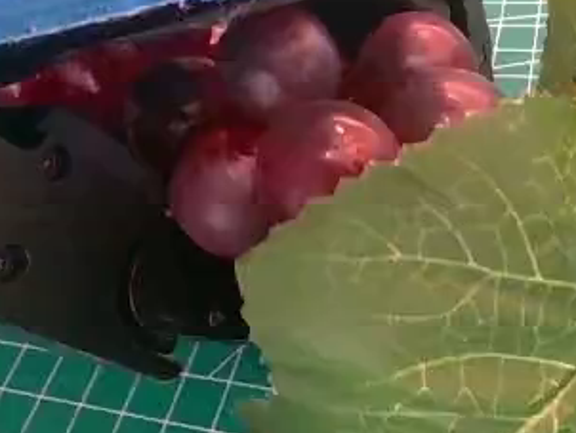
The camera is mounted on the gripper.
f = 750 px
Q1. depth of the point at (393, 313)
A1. approx. 7.6 centimetres

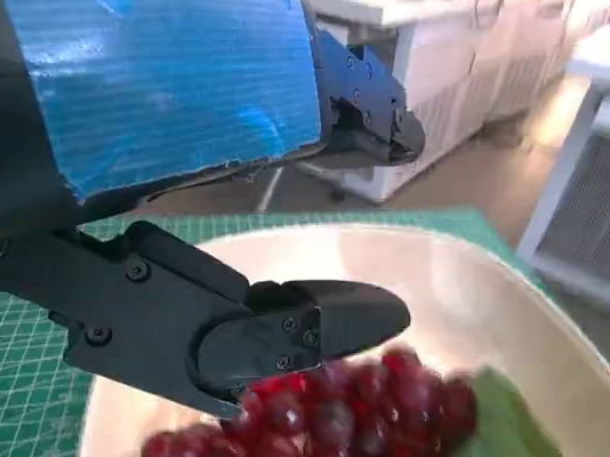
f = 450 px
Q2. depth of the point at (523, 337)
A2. approx. 26.2 centimetres

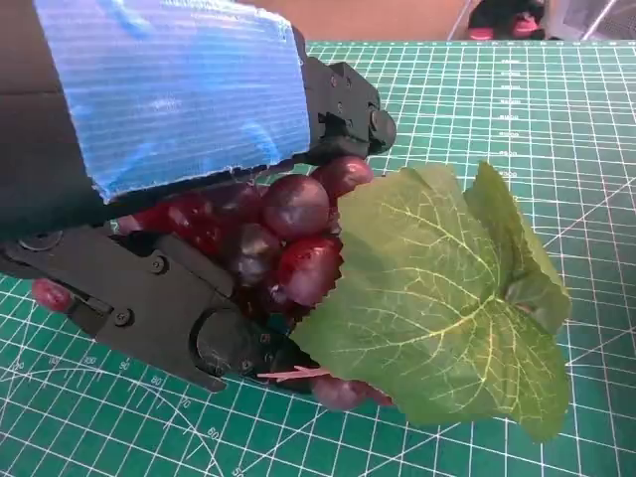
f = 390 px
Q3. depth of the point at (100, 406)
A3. approx. 15.2 centimetres

